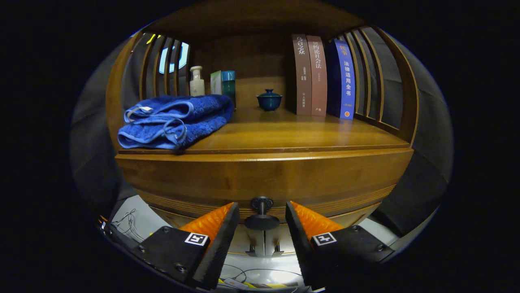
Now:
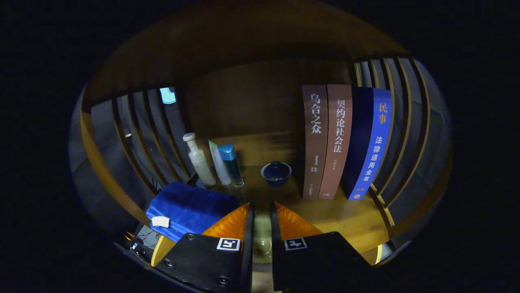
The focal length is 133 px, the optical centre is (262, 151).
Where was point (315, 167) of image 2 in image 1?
[304, 76]
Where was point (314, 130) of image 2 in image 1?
[300, 52]
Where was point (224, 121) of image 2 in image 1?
[224, 69]
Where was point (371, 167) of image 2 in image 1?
[348, 82]
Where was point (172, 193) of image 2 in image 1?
[166, 100]
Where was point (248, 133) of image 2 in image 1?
[243, 78]
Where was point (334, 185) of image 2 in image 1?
[323, 97]
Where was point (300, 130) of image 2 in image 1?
[287, 77]
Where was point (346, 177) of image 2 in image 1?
[332, 101]
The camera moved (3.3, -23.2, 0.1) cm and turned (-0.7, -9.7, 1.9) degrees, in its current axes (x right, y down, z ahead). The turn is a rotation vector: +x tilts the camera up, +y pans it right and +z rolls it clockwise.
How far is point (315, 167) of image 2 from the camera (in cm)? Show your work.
In image 1: (304, 76)
Lens distortion: too large to triangulate
Depth by eye ≈ 22.7 cm
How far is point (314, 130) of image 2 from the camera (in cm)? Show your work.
In image 1: (300, 52)
Lens distortion: too large to triangulate
Depth by eye ≈ 19.5 cm
